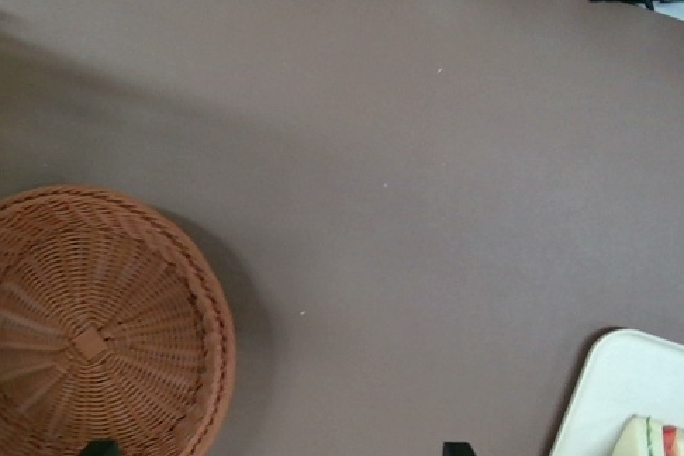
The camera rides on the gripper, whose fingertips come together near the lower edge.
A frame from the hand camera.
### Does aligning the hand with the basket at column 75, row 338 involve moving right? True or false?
False.

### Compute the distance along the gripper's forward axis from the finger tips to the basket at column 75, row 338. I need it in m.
0.348 meters.

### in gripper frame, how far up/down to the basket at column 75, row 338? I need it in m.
Down by 0.066 meters.

